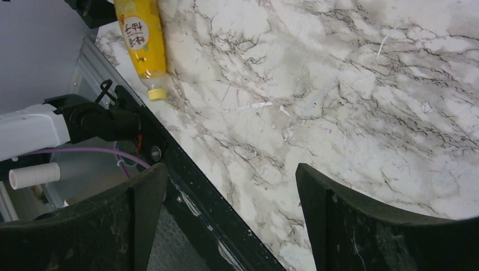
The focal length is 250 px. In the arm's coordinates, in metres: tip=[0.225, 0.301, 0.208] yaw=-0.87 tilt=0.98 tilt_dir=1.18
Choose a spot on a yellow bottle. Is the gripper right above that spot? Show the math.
Yellow bottle: at (136, 11)
Going straight down, the gripper lands at: (320, 144)
Gap right in the picture ≈ -0.281 m
Gap up in the picture ≈ 0.212 m
Picture right, in the arm's axes = (cos(yaw), sin(yaw)) = (cos(-0.87), sin(-0.87)) = (0.645, -0.764)
Picture up, in the arm's axes = (-sin(yaw), cos(yaw)) = (0.764, 0.645)
Move = gap right * picture right + gap up * picture up = -0.281 * (0.645, -0.764) + 0.212 * (0.764, 0.645) = (-0.019, 0.351) m
Goal = tip + move = (0.225, 0.301) + (-0.019, 0.351) = (0.206, 0.652) m
Length of the move = sqrt((-0.019)^2 + 0.351^2) = 0.352 m
Lined up (within 0.02 m)? 0.352 >= 0.02, so no
